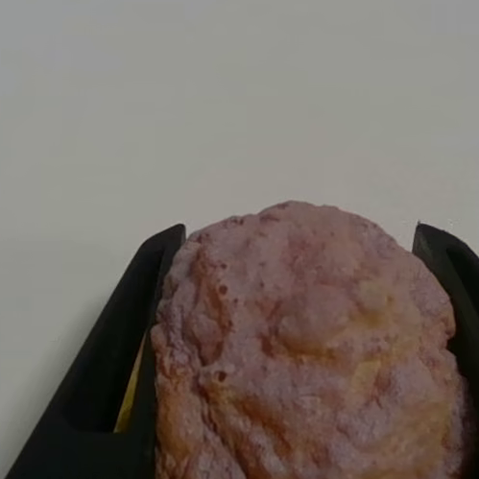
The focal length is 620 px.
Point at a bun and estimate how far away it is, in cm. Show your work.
Pixel: (303, 382)
Edge pixels: (157, 401), (466, 390)
Span in the image = sqrt((466 - 157)**2 + (401 - 390)**2) = 309 px
Physical span ~ 4.7 cm
Depth = focal length * physical span / span in the image = 620 * 4.7 / 309 = 9.4 cm
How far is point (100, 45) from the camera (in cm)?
17.5
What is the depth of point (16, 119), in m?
0.163
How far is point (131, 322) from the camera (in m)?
0.108
